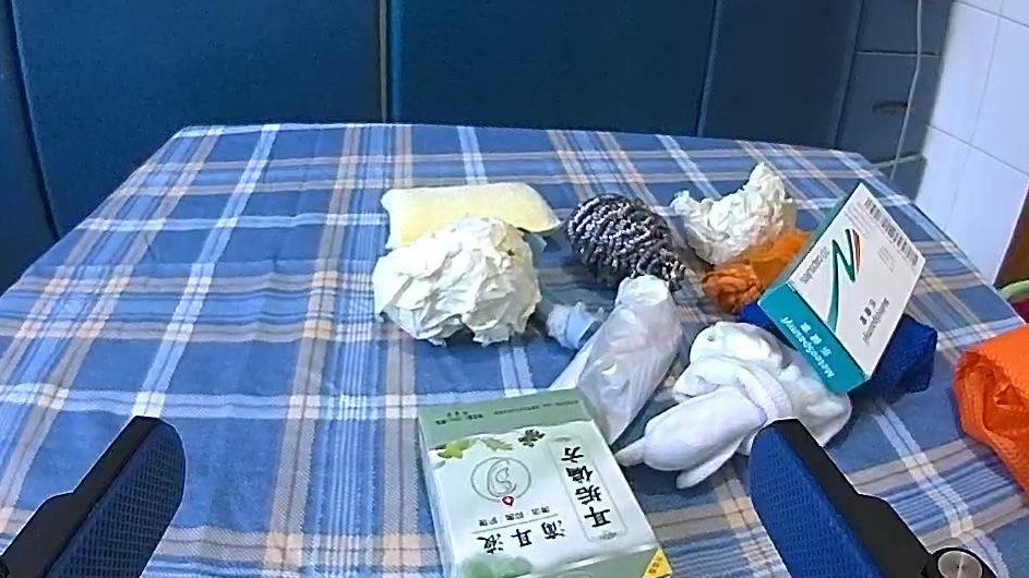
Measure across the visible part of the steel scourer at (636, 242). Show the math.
Real span ≈ 5.3 cm
Edges: (566, 239), (675, 245)
Span in pixels = √((675 − 566)² + (245 − 239)²) = 109 px
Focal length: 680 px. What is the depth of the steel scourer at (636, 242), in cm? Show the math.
Distance from the camera = focal length × real span ÷ span in pixels = 680 × 5.3 ÷ 109 = 33.1 cm
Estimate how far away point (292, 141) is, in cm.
49.2
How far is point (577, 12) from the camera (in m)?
0.764
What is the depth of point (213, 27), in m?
0.602
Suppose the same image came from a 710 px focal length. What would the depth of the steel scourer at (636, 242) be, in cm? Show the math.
Distance from the camera = focal length × real span ÷ span in pixels = 710 × 5.3 ÷ 109 = 34.5 cm
